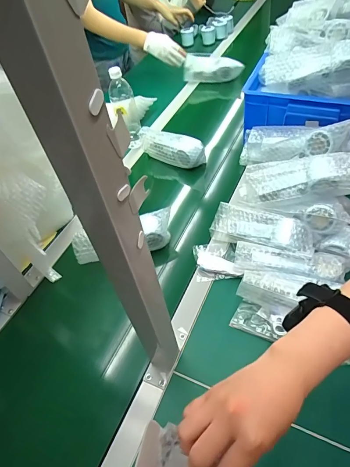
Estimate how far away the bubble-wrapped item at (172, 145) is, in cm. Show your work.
Endpoints: (130, 142), (206, 161)
True span ≈ 21.7 cm
Span in pixels = sqrt((206 - 130)^2 + (161 - 142)^2) = 78 px
Focal length ≈ 330 px
Depth = focal length * true span / span in pixels = 330 * 21.7 / 78 = 91.8 cm
